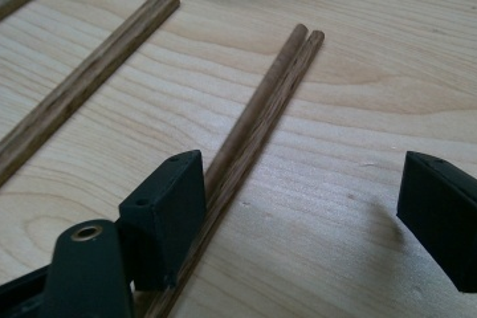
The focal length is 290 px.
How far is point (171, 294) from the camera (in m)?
0.094
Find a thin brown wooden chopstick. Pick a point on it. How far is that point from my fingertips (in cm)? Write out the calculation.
Where the fingertips would meet: pixel (300, 175), depth ≈ 11.2 cm
Thin brown wooden chopstick: pixel (41, 122), depth ≈ 12.4 cm
Ahead = object depth − fingertip depth = 12.4 − 11.2 = 1.2 cm
Right of the fingertips ≈ -11.1 cm
Down from the fingertips ≈ -2.2 cm
Distance = √(ahead² + right² + down²) = √(1.2² + (-11.1)² + (-2.2)²) = 11.4 cm
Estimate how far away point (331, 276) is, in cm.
9.9
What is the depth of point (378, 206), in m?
0.111
